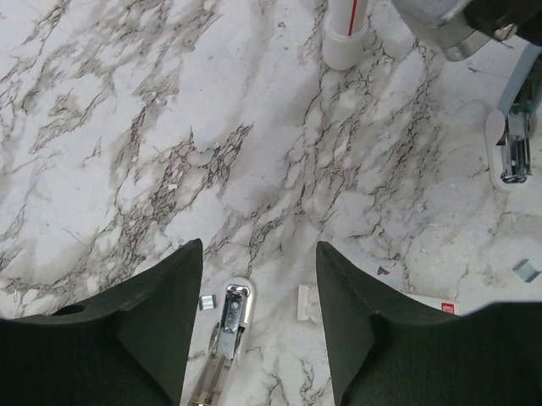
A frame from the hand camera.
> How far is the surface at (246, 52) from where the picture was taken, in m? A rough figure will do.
0.32 m
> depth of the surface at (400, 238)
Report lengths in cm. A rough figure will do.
27 cm
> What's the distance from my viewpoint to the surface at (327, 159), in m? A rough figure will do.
0.29 m
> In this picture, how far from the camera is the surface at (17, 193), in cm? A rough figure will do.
32 cm
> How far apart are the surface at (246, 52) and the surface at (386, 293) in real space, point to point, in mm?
290 mm
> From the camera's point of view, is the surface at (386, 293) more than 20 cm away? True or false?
false
